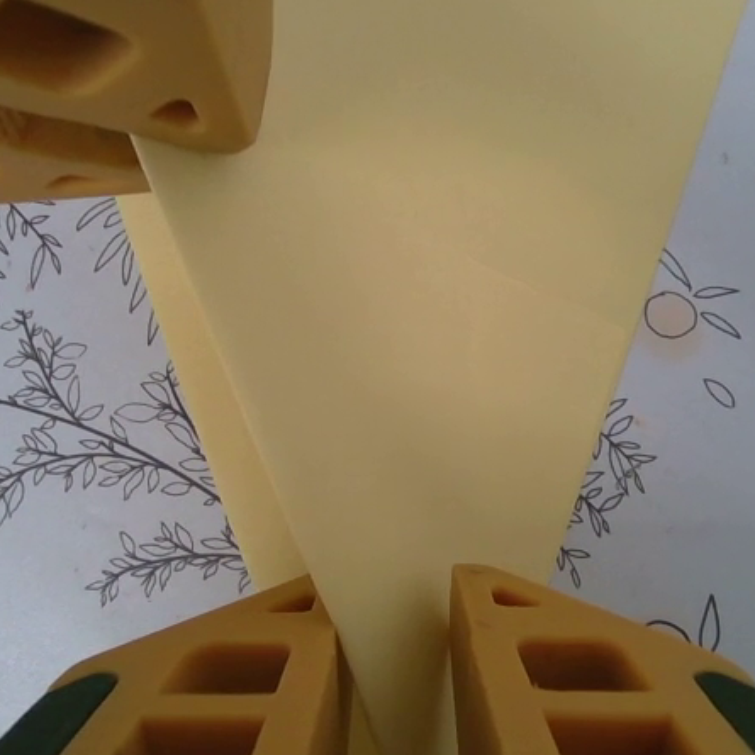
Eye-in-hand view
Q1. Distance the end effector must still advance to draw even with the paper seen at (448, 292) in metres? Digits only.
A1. 0.027

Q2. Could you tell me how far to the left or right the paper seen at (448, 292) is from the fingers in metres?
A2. right: 0.007

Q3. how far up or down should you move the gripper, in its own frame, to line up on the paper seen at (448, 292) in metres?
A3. up: 0.036

